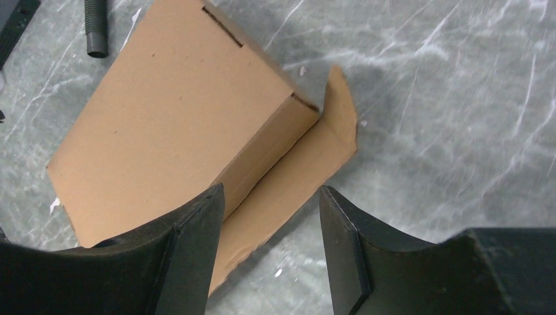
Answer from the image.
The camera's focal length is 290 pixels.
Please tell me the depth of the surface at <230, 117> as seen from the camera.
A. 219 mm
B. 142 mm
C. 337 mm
A
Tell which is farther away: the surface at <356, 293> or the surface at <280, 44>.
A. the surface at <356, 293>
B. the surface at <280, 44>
B
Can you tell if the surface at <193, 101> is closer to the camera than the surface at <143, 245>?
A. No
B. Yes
A
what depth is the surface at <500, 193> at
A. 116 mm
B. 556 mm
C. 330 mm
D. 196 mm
D
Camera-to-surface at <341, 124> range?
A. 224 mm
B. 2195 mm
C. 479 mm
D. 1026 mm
A
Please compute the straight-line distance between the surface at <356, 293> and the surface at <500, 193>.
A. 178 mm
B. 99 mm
A
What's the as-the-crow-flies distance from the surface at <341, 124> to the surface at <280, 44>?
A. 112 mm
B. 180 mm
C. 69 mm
A
